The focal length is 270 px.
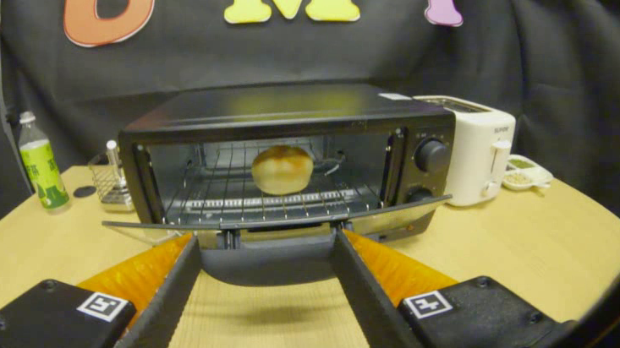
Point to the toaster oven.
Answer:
(287, 157)

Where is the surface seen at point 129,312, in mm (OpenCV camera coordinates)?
(-56, 58, 64)

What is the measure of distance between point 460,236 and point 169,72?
2.184ft

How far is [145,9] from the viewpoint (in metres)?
0.43

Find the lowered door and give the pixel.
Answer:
[268, 225]

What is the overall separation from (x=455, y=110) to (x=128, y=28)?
712 millimetres

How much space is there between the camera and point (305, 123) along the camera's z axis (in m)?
0.22

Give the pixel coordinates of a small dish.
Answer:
(526, 173)

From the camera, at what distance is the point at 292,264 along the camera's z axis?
154mm

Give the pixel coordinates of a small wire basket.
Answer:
(111, 179)

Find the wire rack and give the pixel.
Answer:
(226, 195)

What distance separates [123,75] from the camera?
18.80 inches

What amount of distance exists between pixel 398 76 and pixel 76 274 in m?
0.81

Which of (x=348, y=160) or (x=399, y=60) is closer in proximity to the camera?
(x=348, y=160)

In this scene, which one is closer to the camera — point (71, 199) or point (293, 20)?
point (71, 199)

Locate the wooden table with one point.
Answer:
(565, 246)

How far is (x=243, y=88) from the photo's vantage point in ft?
1.86

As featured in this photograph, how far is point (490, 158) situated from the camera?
34.0 centimetres

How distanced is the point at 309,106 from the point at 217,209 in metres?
0.19

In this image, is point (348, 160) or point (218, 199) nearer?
point (218, 199)

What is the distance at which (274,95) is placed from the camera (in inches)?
13.46

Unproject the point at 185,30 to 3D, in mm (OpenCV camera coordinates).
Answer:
(-276, -369, 486)

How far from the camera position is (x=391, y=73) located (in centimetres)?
64.2
